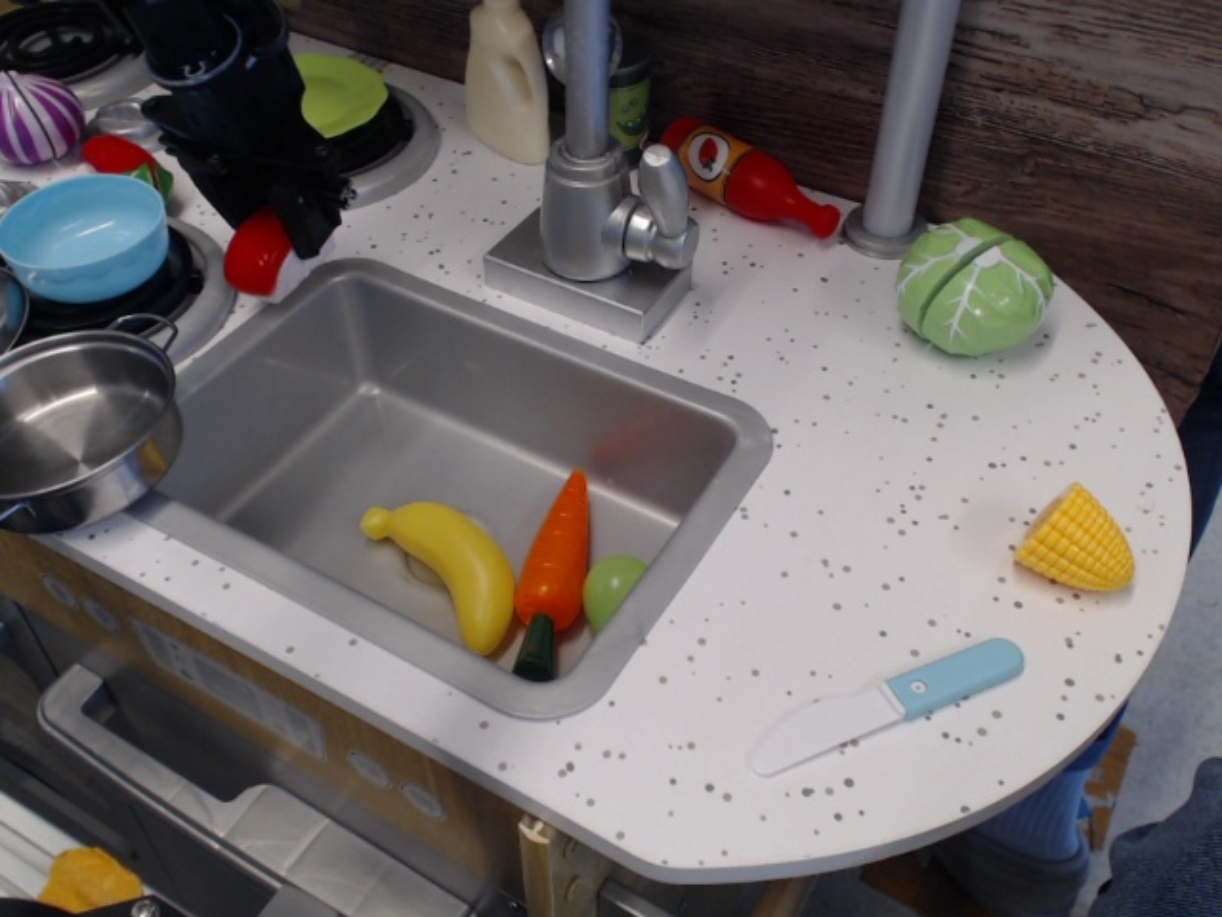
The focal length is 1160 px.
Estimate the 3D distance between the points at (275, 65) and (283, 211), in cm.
6.2
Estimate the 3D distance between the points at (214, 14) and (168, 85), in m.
0.03
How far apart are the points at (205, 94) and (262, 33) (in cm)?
3.6
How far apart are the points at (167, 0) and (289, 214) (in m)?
0.11
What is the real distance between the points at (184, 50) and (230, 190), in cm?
9.7
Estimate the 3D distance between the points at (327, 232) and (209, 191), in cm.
5.5
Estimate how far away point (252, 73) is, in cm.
48.4
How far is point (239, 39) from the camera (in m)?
0.47
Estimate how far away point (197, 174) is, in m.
0.53
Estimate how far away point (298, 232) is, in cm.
53.2
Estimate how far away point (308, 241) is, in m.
0.54
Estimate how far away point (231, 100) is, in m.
0.48
